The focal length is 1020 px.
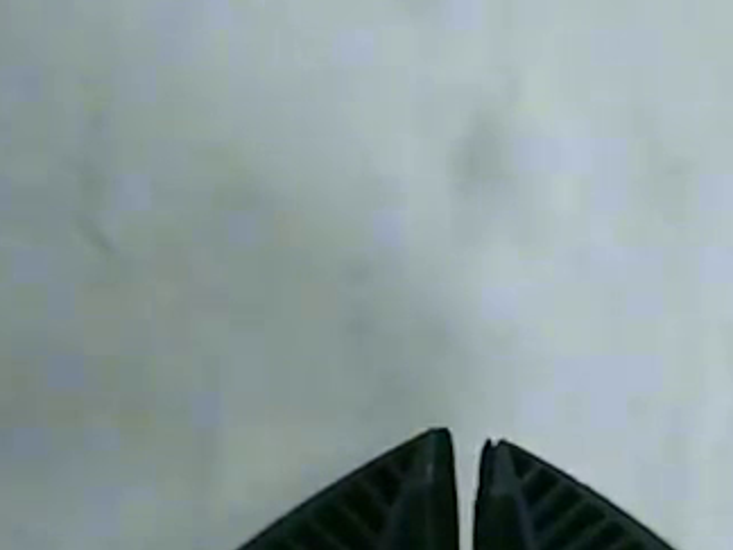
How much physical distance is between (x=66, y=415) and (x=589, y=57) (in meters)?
0.08

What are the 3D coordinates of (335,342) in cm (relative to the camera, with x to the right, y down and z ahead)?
(-0.4, 0.9, 13.1)

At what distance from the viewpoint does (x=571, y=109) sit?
12.0 cm

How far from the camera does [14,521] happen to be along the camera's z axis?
0.14 meters

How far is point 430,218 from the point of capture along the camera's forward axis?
0.13 meters

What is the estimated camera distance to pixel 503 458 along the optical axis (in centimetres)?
11.9

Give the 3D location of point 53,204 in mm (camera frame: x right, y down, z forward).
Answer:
(-38, -8, 132)

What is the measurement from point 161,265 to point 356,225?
25 mm

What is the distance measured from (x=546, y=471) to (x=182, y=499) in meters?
0.05

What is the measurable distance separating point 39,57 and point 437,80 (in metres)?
0.05

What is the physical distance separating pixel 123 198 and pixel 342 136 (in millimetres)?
28

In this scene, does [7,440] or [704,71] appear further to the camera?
[7,440]

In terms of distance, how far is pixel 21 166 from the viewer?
131mm

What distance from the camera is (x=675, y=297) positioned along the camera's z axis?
0.406 ft

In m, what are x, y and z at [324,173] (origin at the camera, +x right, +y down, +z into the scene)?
(-0.005, -0.012, 0.126)

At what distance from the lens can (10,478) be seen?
143 mm

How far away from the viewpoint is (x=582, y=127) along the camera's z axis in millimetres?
120

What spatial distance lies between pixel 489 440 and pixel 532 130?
0.04 meters

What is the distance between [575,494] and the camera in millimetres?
111
